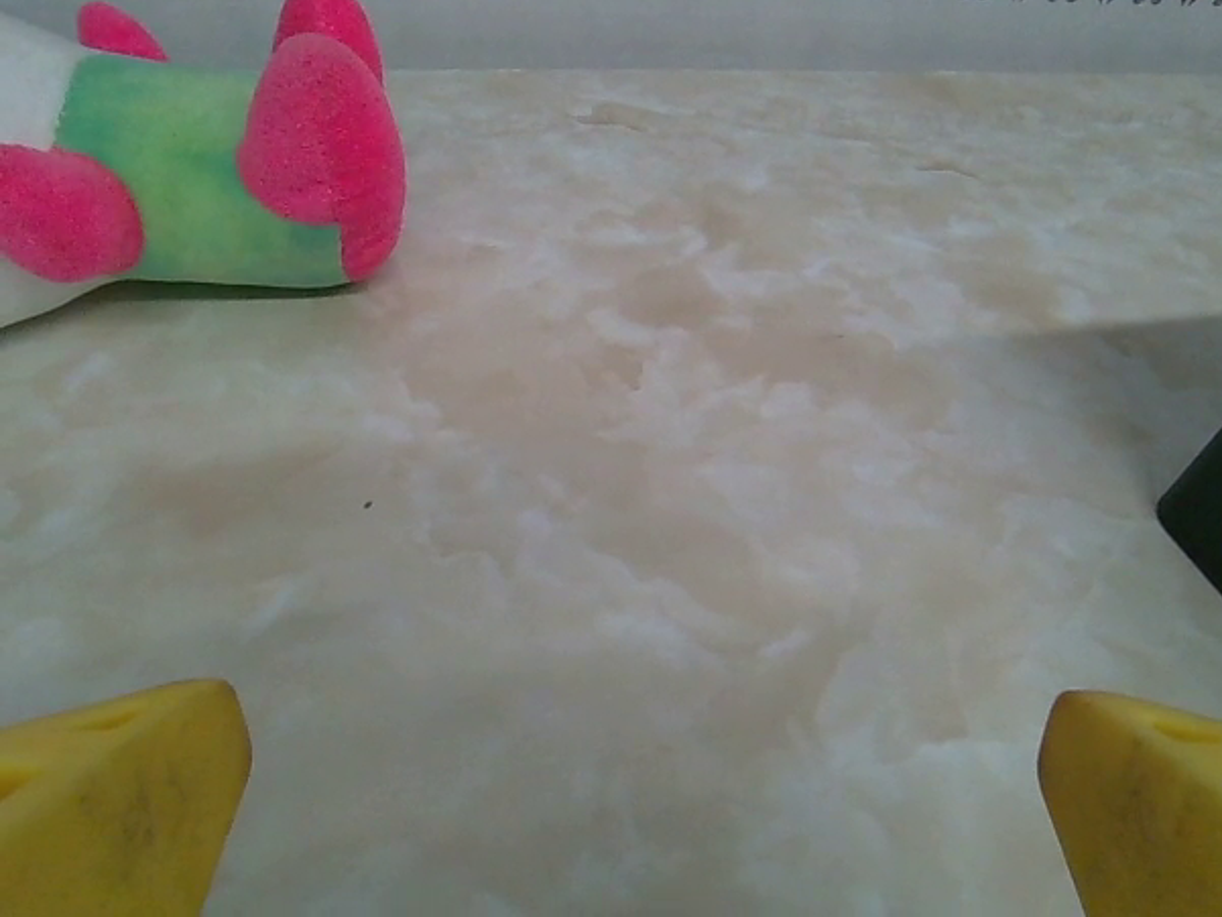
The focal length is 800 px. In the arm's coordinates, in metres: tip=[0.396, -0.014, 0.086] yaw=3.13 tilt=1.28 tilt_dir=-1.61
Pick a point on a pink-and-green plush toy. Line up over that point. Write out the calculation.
Pink-and-green plush toy: pixel (147, 165)
Spot straight below the gripper: below the image
Gap right in the image ≈ -0.130 m
Gap up in the image ≈ 0.153 m
Image right, in the arm's axes = (cos(yaw), sin(yaw)) = (cos(3.13), sin(3.13)) = (-1.000, 0.012)
Image up, in the arm's axes = (-sin(yaw), cos(yaw)) = (-0.012, -1.000)
Move = gap right · image right + gap up · image up = -0.130 · (-1.000, 0.012) + 0.153 · (-0.012, -1.000) = (0.128, -0.155) m
Goal = tip + move = (0.396, -0.014) + (0.128, -0.155) = (0.524, -0.169) m
Length of the move = √(0.128² + (-0.155)²) = 0.201 m
Lined up before moving (within 0.02 m)? 0.201 ≥ 0.02, so no
